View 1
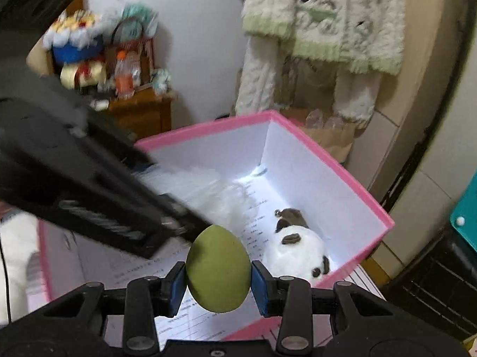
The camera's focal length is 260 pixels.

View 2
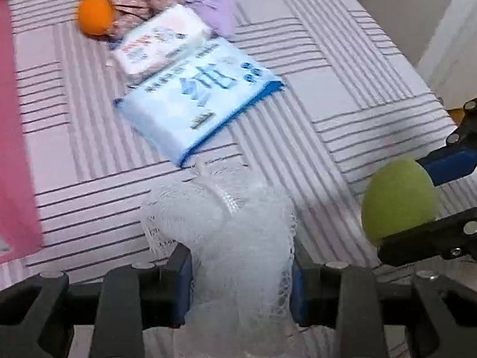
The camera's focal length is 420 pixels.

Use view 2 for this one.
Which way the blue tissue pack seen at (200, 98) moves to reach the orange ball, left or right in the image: left.
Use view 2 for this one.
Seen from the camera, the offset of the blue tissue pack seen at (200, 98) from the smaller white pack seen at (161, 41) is 3.6 cm right, 5.1 cm down and 1.4 cm back.
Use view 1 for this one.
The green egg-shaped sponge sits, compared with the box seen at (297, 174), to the left in the photo.
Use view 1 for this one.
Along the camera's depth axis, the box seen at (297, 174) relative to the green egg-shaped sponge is farther.
